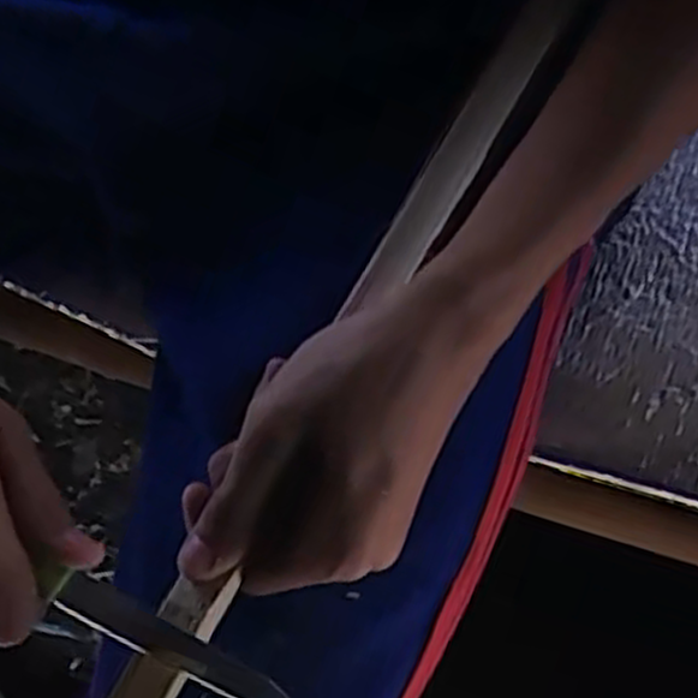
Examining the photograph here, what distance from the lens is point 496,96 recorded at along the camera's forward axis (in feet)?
1.230

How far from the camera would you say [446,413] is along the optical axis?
1.055ft

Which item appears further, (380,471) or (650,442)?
(650,442)

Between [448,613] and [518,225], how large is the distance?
151 mm

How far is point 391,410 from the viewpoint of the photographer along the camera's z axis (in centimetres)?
30.0

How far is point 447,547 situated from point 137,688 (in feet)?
0.419

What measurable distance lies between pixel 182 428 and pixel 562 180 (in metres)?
0.172

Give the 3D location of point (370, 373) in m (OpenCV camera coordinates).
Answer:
(0.006, 0.008, 0.301)

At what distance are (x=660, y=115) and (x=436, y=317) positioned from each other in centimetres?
10.6

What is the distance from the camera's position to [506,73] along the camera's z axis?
378mm

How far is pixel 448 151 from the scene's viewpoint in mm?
369

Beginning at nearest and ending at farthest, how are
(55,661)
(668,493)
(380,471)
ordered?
(380,471), (668,493), (55,661)

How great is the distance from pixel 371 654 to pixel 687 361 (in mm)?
239

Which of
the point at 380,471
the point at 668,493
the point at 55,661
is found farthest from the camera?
the point at 55,661

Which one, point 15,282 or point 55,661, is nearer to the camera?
point 15,282

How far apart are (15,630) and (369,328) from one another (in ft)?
0.493

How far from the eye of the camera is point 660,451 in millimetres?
472

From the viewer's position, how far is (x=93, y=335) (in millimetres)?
515

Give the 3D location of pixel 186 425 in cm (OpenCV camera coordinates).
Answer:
(-6.6, 3.2, 38.6)

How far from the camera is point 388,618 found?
346 millimetres

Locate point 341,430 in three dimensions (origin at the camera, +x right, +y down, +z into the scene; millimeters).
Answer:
(-3, 26, 300)

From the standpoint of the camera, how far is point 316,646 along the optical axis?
341 mm

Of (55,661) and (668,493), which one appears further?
(55,661)
